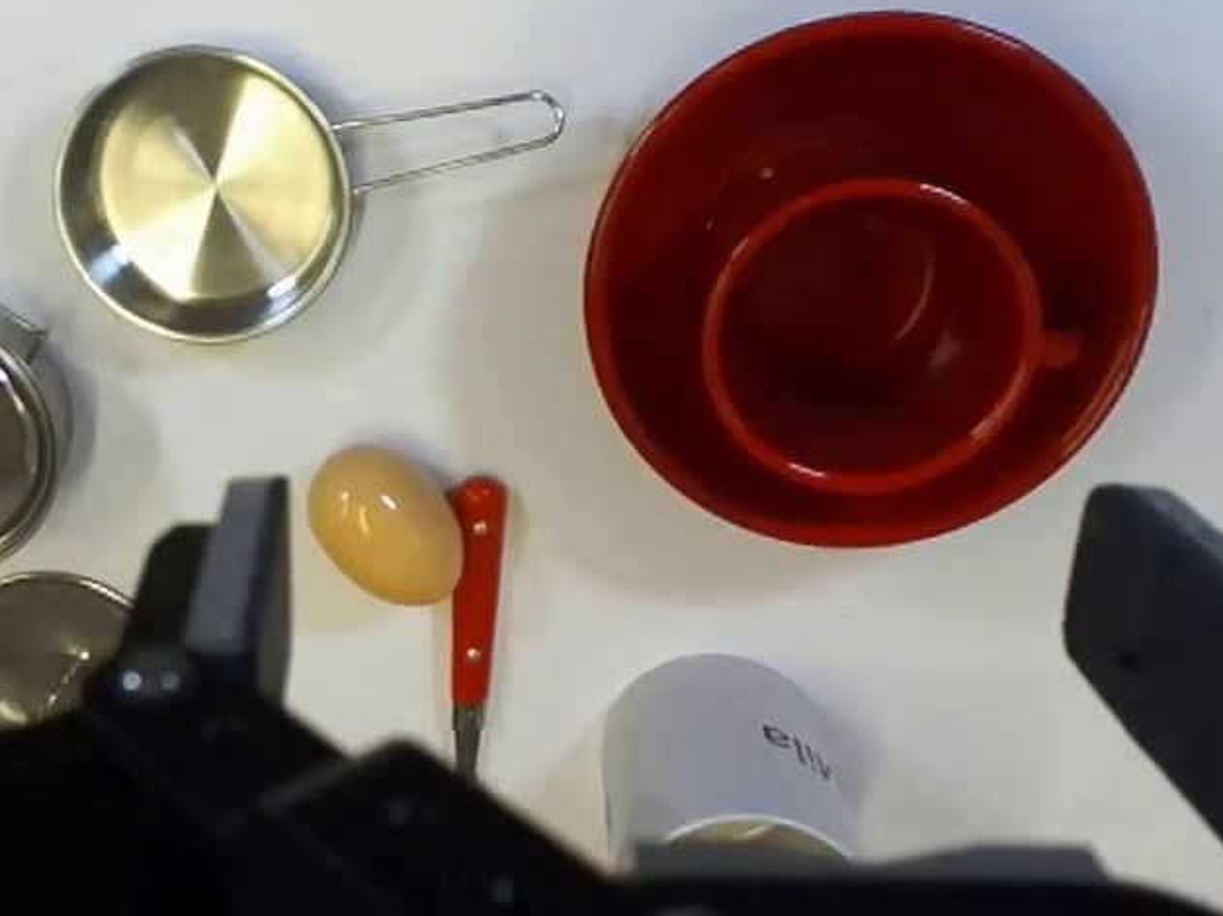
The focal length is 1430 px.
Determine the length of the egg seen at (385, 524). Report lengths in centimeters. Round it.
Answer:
6 centimeters.
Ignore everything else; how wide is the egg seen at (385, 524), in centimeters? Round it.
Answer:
Just about 4 centimeters.
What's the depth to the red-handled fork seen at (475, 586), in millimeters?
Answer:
The camera is 516 millimeters from the red-handled fork seen at (475, 586).
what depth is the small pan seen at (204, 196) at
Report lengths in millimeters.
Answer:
Roughly 484 millimeters from the viewpoint.
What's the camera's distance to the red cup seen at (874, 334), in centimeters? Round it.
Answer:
Depth: 47 centimeters.
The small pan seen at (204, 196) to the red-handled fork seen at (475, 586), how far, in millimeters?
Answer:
Close to 169 millimeters.
